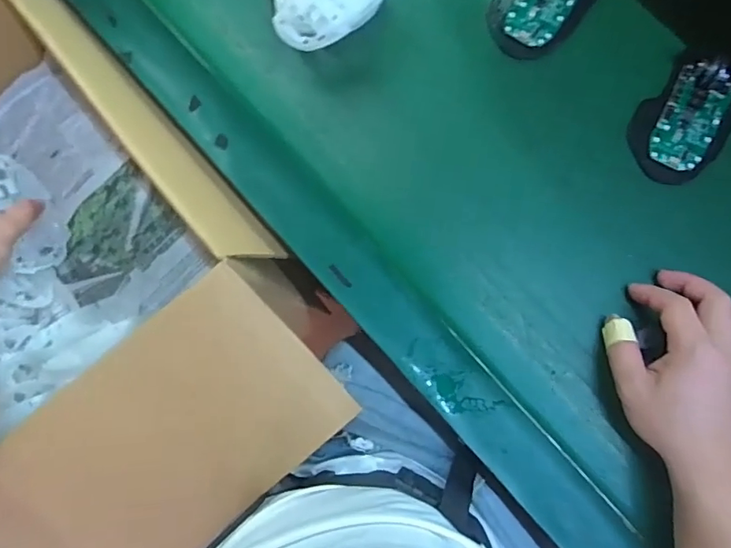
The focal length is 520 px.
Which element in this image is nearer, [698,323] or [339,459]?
[698,323]

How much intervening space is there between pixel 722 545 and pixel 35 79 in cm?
77.4

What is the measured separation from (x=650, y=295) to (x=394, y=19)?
1.089 ft

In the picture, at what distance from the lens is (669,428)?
34.2cm

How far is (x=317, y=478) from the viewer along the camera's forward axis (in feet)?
1.524

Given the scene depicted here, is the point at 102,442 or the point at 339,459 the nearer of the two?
the point at 102,442

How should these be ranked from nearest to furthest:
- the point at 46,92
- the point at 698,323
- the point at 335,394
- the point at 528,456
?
the point at 698,323, the point at 528,456, the point at 335,394, the point at 46,92

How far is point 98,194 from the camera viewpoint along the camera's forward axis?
584mm

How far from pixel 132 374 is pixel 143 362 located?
0.041 ft

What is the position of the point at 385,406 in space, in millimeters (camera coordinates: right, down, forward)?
(23, 136, 524)

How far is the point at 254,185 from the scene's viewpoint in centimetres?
48.1

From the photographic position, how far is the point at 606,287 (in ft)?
1.414

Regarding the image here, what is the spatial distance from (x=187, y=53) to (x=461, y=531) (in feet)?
1.613

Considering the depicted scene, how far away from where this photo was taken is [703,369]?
337mm

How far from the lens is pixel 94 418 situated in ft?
1.360

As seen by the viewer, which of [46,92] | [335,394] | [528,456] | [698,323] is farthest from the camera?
[46,92]

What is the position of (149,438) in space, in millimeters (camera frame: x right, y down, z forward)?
(-170, 133, 425)

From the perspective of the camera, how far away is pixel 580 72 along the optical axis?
0.463 metres

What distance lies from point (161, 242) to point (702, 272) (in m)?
0.517

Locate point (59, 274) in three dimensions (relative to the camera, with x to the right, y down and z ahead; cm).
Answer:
(-31.9, 0.3, 58.0)

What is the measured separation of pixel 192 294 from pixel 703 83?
44.8cm

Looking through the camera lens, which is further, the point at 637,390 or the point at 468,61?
the point at 468,61

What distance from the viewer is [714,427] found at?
1.095 feet
